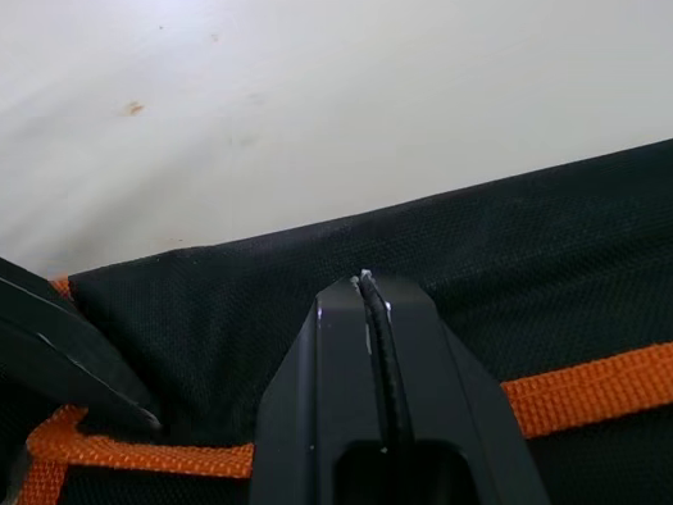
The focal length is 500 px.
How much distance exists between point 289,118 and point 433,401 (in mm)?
128

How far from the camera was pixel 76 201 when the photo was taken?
16.6cm

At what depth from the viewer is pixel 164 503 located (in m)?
0.09

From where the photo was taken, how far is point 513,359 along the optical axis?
0.09 metres

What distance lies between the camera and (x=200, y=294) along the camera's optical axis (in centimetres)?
11.8

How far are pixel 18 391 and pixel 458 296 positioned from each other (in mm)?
103

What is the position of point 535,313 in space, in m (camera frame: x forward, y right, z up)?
(0.100, 0.038, -0.012)

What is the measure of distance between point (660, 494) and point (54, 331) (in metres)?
0.11

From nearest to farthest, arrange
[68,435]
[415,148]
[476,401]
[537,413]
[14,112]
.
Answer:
[476,401], [537,413], [68,435], [415,148], [14,112]

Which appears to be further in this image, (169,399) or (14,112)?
(14,112)

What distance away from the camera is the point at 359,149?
5.83 inches

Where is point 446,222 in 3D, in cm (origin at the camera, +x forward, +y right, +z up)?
(11.9, 2.5, 0.7)

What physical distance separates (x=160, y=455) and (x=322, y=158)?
3.57 inches

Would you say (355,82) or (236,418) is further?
(355,82)

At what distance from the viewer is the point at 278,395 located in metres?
0.06

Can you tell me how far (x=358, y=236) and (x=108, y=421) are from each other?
0.229 ft

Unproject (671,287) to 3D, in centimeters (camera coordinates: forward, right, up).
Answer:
(9.6, 6.2, -0.7)

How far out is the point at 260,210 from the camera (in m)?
0.14

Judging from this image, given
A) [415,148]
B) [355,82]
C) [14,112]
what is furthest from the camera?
[14,112]

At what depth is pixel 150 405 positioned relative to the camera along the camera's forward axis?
0.10m

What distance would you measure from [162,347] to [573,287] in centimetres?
8.8

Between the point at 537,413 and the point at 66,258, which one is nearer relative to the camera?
the point at 537,413

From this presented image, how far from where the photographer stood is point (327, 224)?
129 mm
